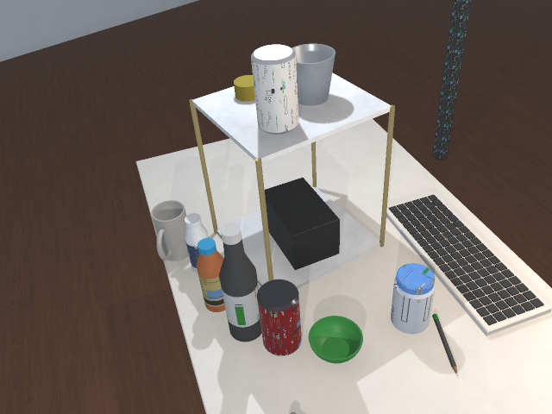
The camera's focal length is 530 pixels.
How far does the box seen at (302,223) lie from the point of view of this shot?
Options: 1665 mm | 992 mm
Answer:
992 mm
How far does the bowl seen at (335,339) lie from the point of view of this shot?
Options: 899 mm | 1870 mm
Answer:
899 mm
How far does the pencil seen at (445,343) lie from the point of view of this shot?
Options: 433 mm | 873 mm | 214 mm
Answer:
873 mm
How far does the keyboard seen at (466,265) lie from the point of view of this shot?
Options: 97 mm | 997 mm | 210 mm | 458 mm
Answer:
997 mm
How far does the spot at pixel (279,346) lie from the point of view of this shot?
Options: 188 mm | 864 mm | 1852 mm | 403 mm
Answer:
864 mm
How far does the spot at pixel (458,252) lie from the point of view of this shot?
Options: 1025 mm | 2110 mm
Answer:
1025 mm
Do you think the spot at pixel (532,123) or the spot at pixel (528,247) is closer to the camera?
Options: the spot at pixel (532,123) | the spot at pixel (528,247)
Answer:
the spot at pixel (528,247)
